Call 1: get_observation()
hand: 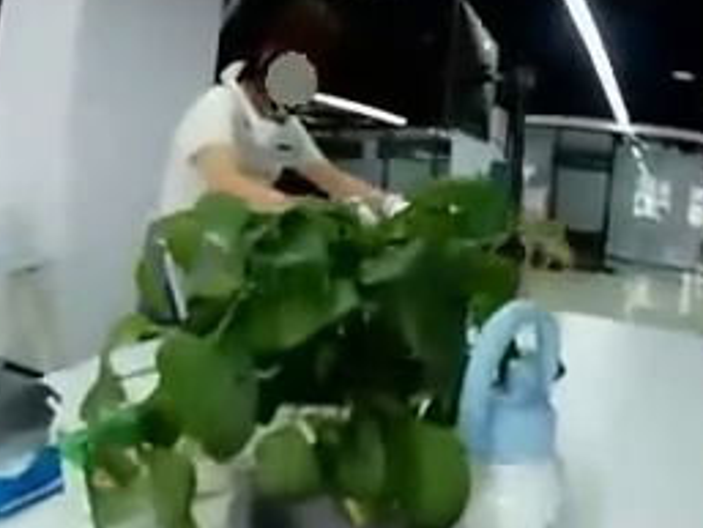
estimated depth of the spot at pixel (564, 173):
6.4 metres.
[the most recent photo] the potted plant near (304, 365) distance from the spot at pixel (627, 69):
5.7 metres.
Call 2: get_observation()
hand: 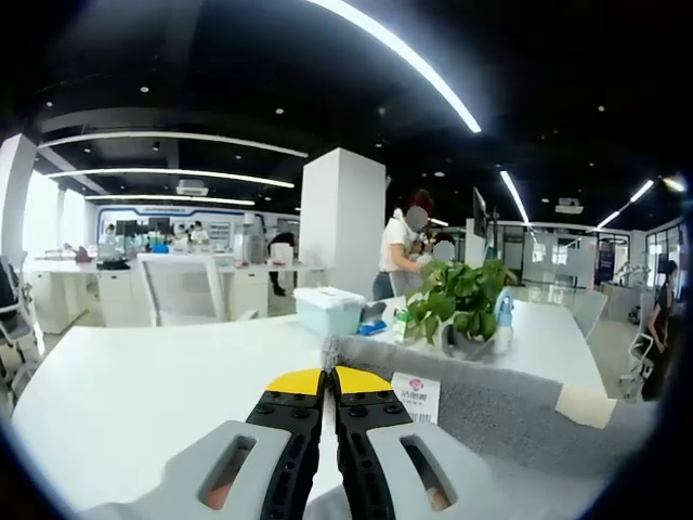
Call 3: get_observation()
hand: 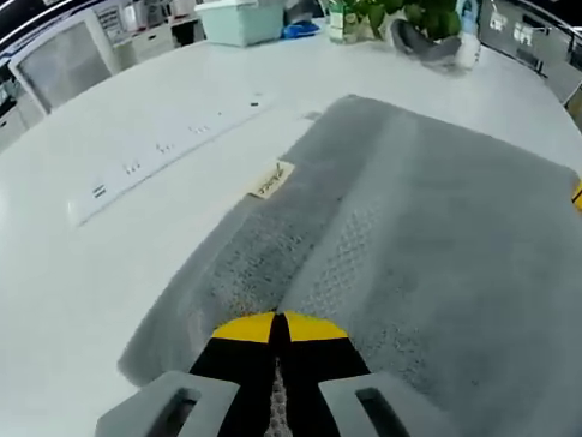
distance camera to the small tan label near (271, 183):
0.2 metres.
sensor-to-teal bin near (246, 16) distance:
0.5 metres.
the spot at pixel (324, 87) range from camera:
0.3 metres.
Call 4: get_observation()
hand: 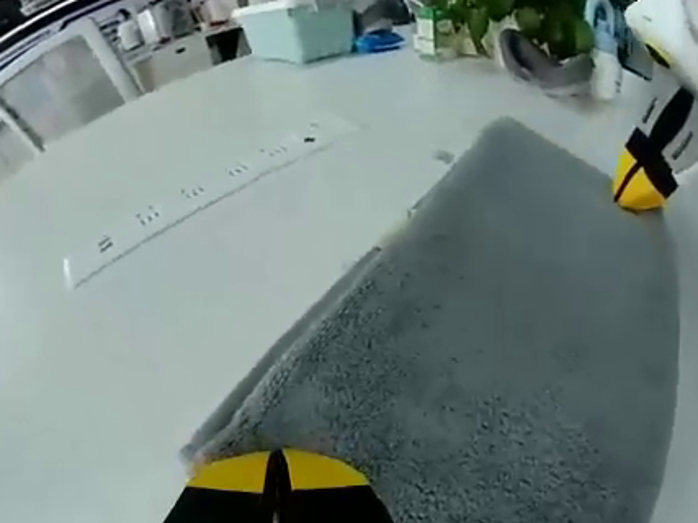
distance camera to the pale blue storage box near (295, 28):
0.5 metres.
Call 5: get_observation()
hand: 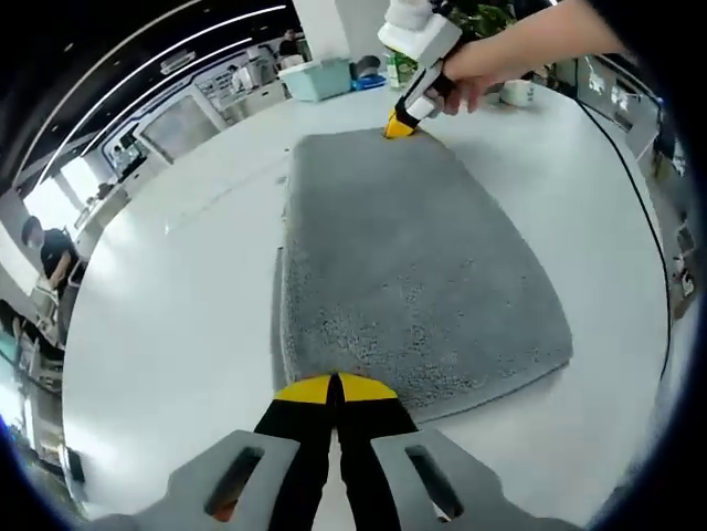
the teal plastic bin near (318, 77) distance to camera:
0.5 metres.
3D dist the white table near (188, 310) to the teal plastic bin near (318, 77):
0.7 metres.
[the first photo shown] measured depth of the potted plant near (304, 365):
0.4 metres.
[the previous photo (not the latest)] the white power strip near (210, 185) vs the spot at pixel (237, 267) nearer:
The spot at pixel (237, 267).
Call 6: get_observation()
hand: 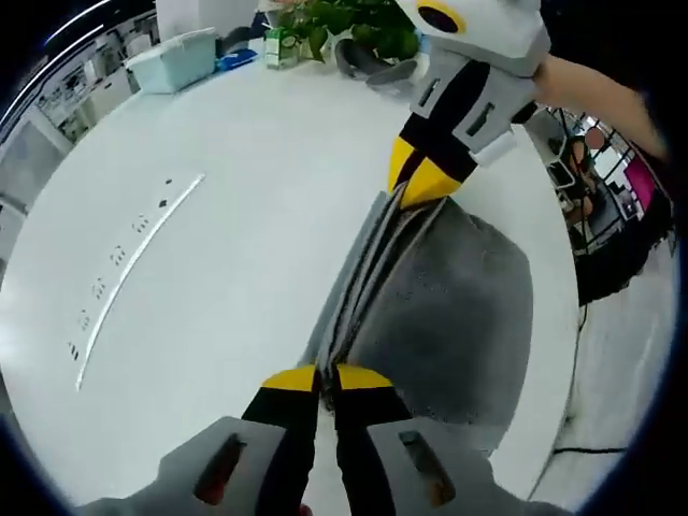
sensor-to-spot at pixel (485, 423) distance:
0.1 metres.
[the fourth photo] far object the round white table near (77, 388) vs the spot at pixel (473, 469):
The round white table near (77, 388).
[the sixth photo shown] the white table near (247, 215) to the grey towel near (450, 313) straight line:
0.2 metres.
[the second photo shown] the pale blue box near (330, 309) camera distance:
0.7 metres.
